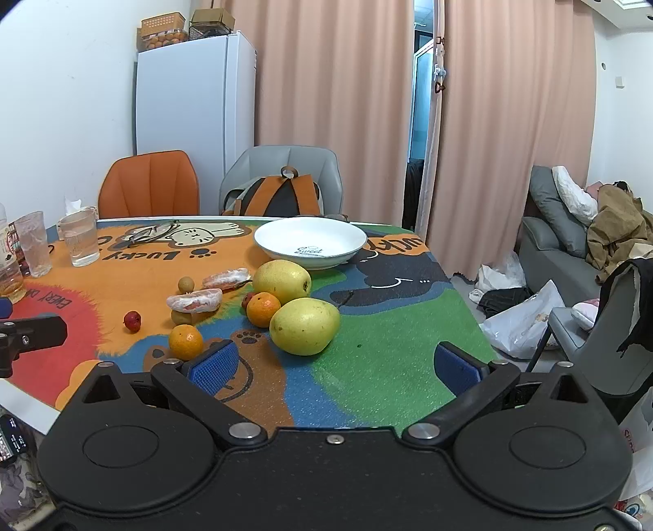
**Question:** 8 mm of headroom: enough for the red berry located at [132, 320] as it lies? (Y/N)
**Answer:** N

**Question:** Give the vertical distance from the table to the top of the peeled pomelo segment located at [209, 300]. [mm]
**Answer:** 40 mm

